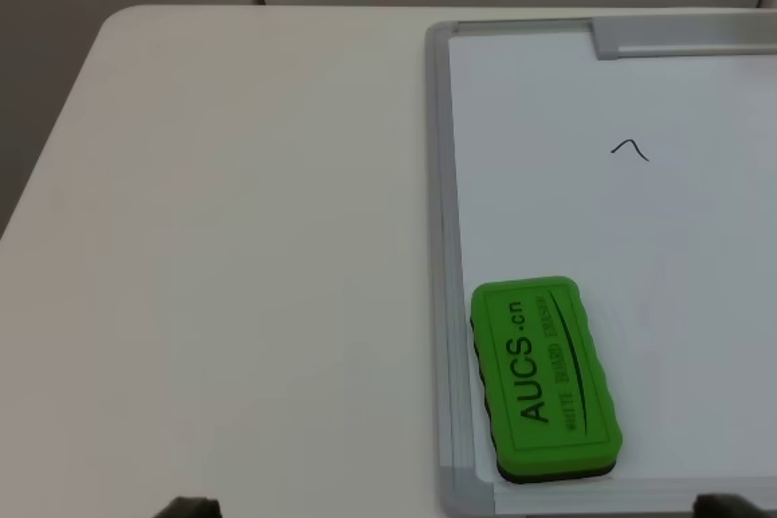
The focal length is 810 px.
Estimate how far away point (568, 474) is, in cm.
36.2
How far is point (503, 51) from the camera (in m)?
0.561
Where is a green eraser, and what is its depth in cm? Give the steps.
Pixel: (556, 432)
Endpoints: (484, 390), (602, 367)
Span in the image = √((602 - 484)² + (390 - 367)²) = 120 px
True span ≈ 5.6 cm
Distance = focal length · true span / span in the image = 810 · 5.6 / 120 = 37.8 cm
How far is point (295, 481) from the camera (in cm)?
37.5
